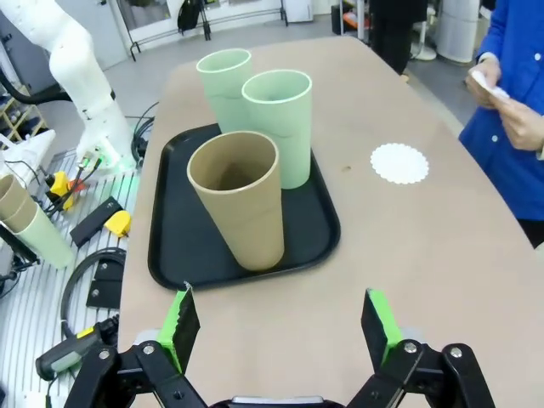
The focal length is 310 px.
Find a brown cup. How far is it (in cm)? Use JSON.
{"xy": [237, 199], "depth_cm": 25.7}
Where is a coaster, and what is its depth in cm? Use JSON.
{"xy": [399, 163], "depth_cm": 46.6}
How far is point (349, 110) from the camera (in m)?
0.57
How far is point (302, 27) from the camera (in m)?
3.25
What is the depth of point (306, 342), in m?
0.32
